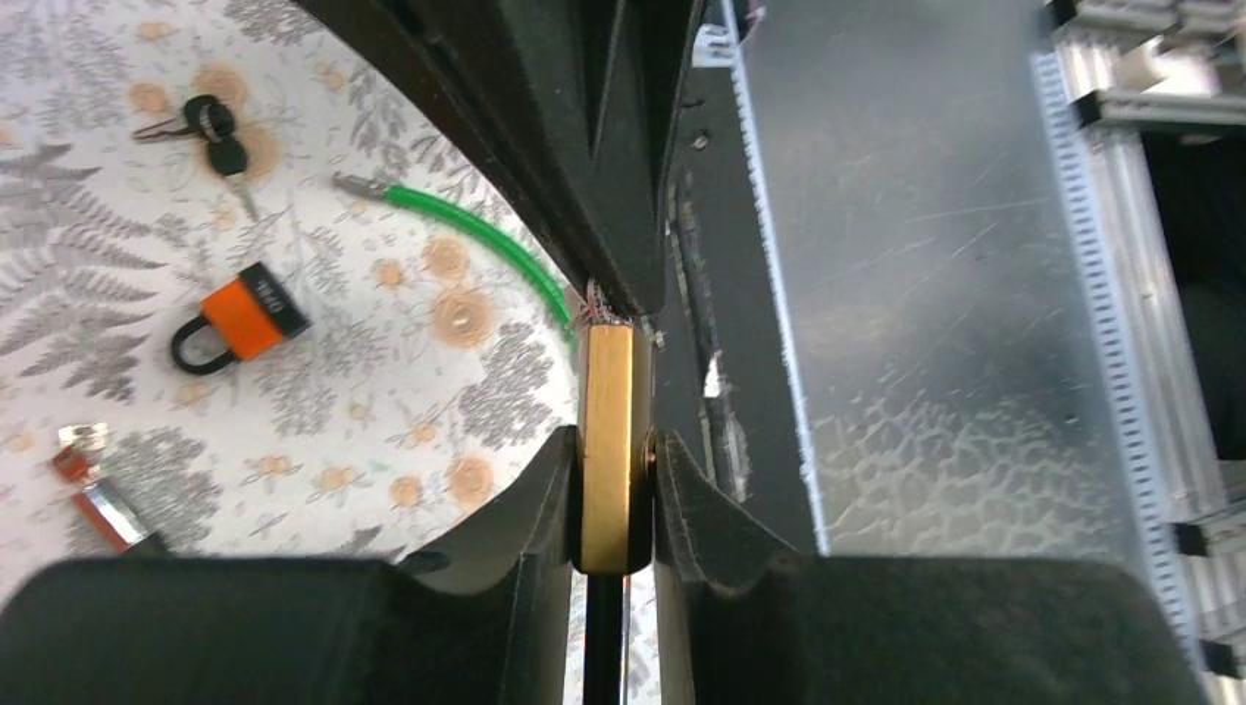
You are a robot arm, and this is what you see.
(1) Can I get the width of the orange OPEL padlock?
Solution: About 4.2 centimeters.
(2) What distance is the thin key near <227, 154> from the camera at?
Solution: About 38.3 centimeters.
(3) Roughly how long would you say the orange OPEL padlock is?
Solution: About 7.4 centimeters.
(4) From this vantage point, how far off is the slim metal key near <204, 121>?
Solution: About 37.4 centimeters.
